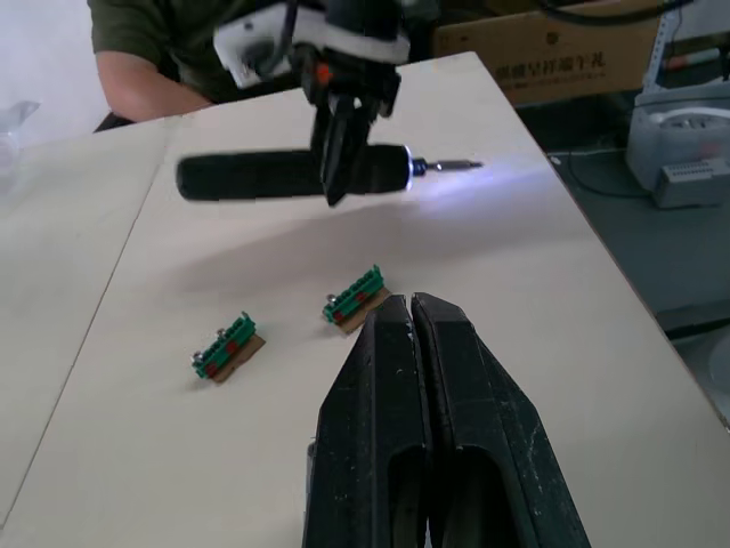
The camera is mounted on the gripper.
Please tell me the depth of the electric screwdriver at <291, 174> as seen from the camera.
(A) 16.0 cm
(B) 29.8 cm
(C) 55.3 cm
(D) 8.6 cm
B
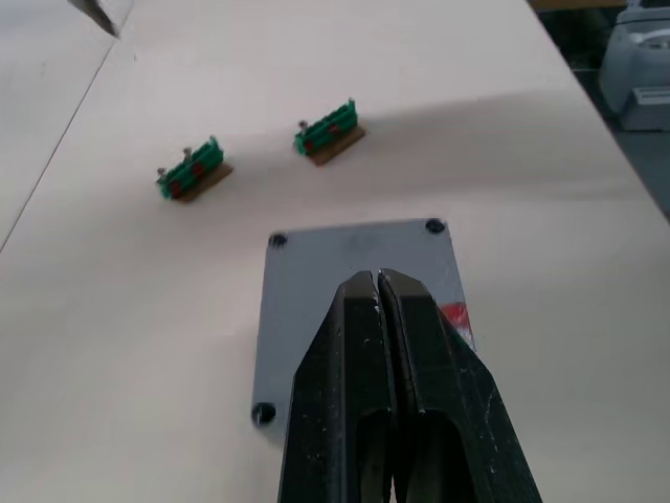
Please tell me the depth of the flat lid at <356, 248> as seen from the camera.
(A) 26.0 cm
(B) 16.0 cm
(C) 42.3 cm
B
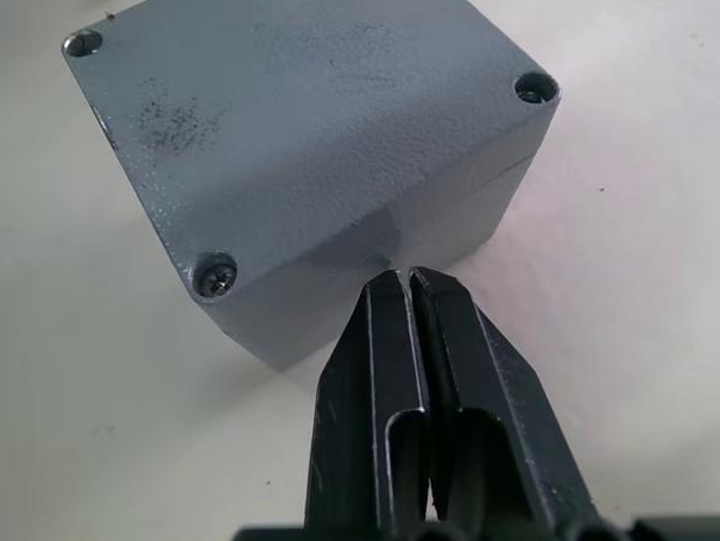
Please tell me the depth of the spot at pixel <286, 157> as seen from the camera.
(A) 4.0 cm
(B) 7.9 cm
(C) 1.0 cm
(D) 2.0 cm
B
